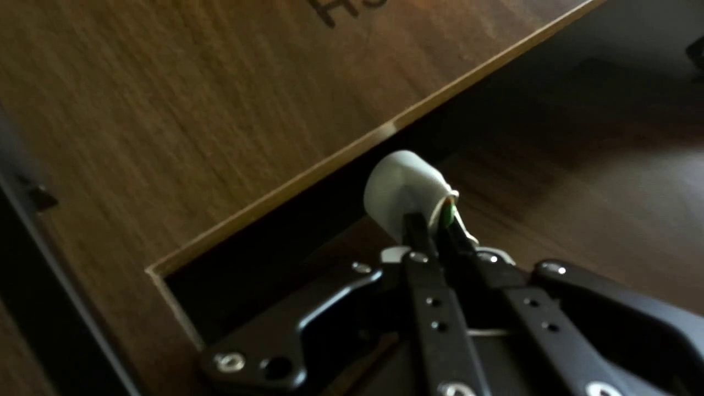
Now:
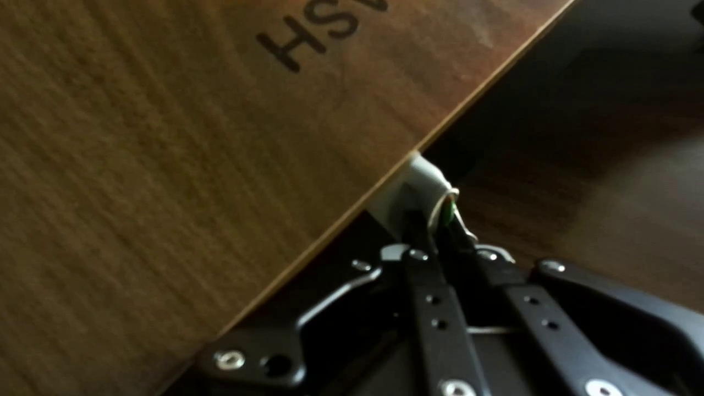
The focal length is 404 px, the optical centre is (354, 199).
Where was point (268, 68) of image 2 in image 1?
[309, 20]
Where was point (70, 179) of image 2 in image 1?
[147, 74]
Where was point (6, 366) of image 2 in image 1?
[88, 197]
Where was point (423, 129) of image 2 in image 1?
[425, 91]
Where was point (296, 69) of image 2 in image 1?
[331, 25]
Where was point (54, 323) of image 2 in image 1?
[126, 175]
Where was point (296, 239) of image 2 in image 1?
[312, 153]
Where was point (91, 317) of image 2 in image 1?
[152, 177]
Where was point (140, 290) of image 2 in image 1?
[190, 165]
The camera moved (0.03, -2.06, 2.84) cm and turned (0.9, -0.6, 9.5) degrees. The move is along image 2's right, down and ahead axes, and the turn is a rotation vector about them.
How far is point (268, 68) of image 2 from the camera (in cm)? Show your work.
Same point in image 1: (309, 20)
Lens distortion: small
With the camera's turn undone = (309, 20) rotated by (-0.9, 0.6, -9.5) degrees = (285, 37)
Shift in y = 37 - 68 = -31 px
Pixels from centre = 37 - 199 = -162 px
Depth = (focal length · move down - pixels from centre · move ahead) / shift = (404 · (-2.06) - (-162) · 2.84) / (-31) = (-832.24 - (-460.08)) / (-31) = -372.16 / (-31) = 12.0 cm
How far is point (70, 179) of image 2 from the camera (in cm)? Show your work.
Same point in image 1: (147, 74)
Lens distortion: small
With the camera's turn undone = (147, 74) rotated by (-0.9, 0.6, -9.5) degrees = (136, 117)
Shift in x = 136 - 70 = 66 px
Pixels from centre = 136 - 354 = -218 px
Depth = (focal length · move right - pixels from centre · move ahead) / shift = (404 · 0.03 - (-218) · 2.84) / 66 = (12.12 - (-619.12)) / 66 = 631.24 / 66 = 9.6 cm
